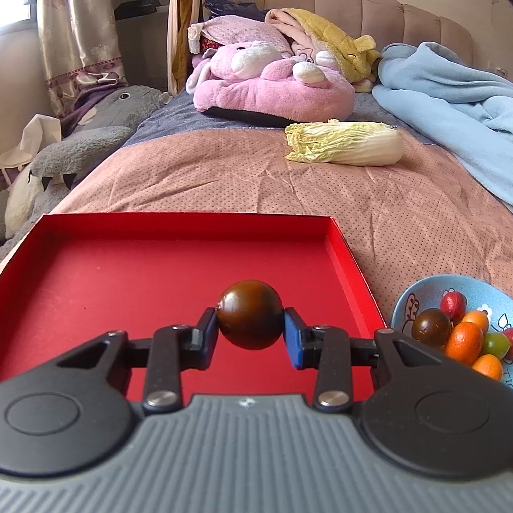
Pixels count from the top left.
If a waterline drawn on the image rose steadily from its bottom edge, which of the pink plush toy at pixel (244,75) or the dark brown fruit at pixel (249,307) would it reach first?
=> the dark brown fruit
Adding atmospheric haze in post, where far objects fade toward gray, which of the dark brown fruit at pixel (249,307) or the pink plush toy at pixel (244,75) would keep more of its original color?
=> the dark brown fruit
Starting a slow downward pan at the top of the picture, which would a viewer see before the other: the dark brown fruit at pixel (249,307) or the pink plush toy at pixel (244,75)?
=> the pink plush toy
